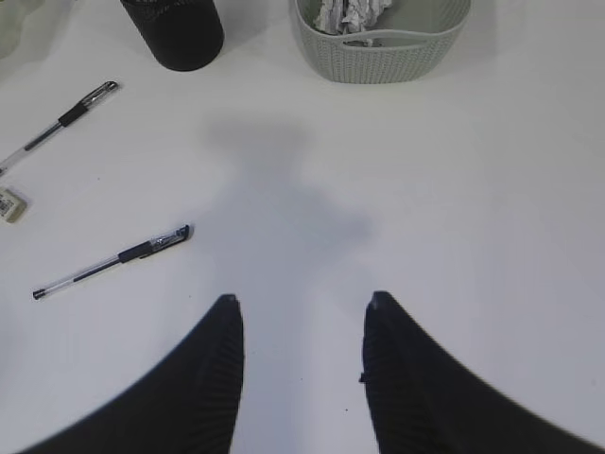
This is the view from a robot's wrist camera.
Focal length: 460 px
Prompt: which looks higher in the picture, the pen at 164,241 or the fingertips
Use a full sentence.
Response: The pen at 164,241 is higher in the picture.

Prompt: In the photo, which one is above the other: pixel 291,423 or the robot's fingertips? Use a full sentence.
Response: In the photo, the robot's fingertips are above pixel 291,423.

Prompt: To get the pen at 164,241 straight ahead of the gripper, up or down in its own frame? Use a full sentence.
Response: In the gripper's frame, the vertical direction toward the pen at 164,241 is down.

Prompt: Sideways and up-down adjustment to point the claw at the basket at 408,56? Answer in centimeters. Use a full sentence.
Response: To face the basket at 408,56 head-on, the hand should translate 10.1 cm right and 2.6 cm up.

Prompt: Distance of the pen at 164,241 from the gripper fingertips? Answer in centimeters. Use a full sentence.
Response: The pen at 164,241 lies roughly 33.4 cm from the fingertips.

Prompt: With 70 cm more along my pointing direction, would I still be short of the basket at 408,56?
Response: No.

